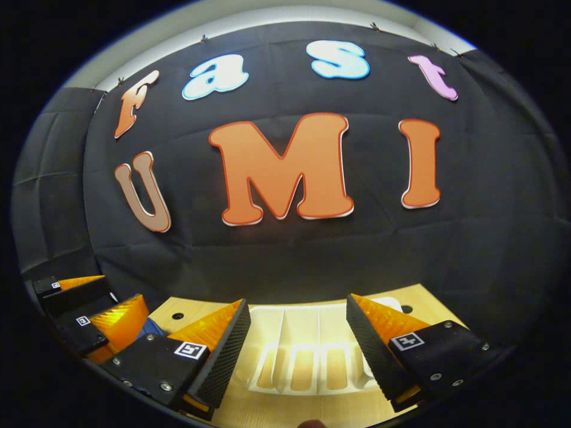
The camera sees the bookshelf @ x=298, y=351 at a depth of 376 mm.
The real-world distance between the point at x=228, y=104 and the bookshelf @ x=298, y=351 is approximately 773 mm.
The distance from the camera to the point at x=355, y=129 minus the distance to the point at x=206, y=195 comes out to -77 mm.
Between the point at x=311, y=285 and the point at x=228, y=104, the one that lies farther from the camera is the point at x=311, y=285.
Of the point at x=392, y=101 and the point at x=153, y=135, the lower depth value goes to the point at x=392, y=101.
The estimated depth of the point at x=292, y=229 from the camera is 516 mm.
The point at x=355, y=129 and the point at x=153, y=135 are 609 mm apart.
